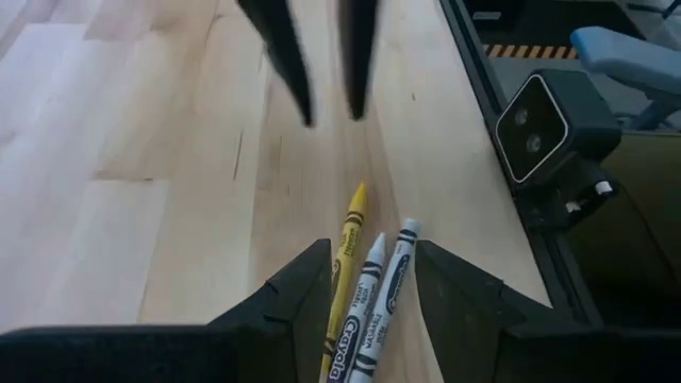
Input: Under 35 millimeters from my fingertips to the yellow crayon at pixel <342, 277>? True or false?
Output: False
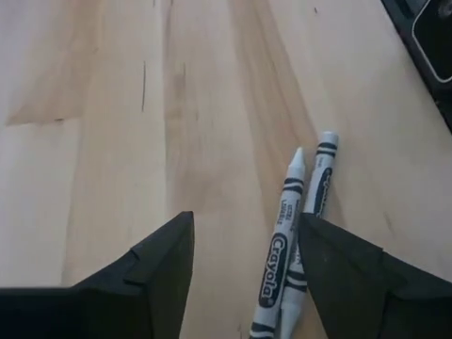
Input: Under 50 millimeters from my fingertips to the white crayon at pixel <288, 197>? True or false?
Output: True
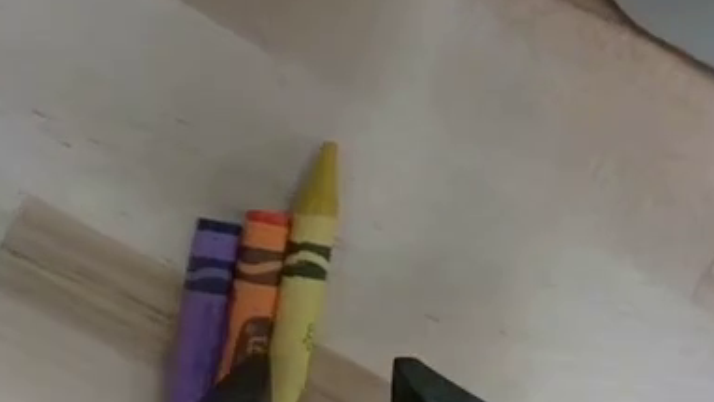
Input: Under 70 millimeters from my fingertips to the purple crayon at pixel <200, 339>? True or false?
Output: True
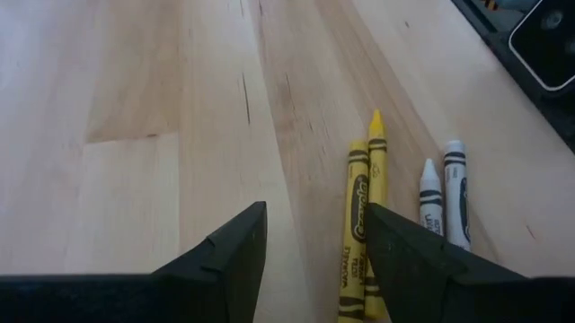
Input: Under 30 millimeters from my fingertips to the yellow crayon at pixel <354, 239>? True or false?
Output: True
